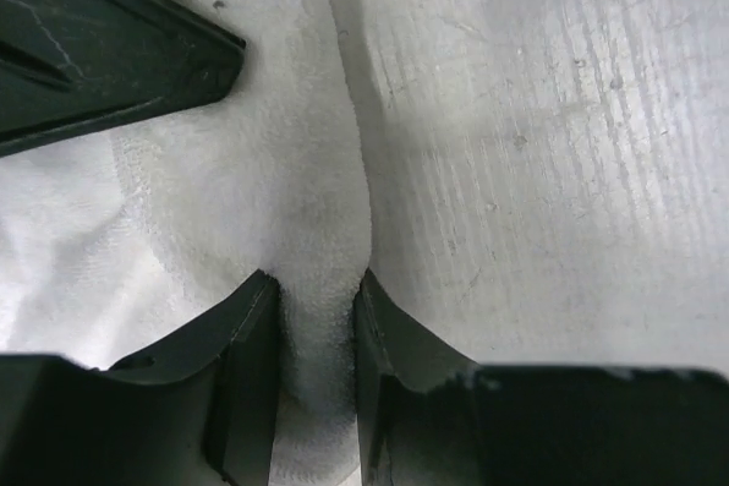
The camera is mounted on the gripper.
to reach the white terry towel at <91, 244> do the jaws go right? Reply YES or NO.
NO
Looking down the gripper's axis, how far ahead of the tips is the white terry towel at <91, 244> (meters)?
0.027 meters
